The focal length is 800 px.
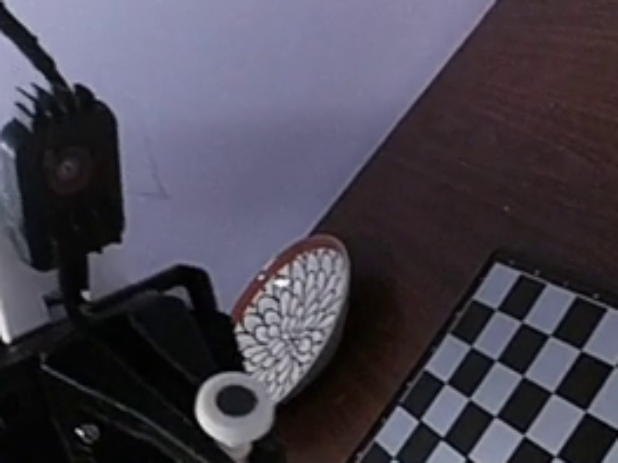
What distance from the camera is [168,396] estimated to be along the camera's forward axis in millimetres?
244

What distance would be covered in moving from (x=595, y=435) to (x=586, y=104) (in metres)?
0.317

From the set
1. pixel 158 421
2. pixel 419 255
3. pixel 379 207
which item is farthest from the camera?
pixel 379 207

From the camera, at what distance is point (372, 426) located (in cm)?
58.5

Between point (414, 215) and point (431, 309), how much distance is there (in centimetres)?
13.3

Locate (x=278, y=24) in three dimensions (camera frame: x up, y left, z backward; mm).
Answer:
(232, 36, -879)

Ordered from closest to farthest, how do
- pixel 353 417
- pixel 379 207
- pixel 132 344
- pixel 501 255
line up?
pixel 132 344, pixel 501 255, pixel 353 417, pixel 379 207

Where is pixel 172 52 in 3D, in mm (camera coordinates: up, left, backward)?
(195, 150, -853)

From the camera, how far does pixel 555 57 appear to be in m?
0.715

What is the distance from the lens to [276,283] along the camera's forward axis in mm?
827

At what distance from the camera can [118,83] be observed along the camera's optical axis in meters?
0.841

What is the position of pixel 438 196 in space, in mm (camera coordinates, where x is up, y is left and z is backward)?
(33, -120, -737)

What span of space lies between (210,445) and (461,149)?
58.8cm

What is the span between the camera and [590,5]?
0.715 metres

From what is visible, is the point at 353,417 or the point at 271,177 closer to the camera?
the point at 353,417

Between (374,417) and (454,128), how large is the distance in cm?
31.7

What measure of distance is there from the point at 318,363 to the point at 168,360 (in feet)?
1.416

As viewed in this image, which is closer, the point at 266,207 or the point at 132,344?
the point at 132,344

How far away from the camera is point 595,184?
0.570 metres

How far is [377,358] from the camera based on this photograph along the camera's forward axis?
66.2 centimetres

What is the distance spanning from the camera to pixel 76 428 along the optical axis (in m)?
0.237

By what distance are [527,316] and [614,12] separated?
330 mm

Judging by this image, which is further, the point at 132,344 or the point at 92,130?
the point at 132,344
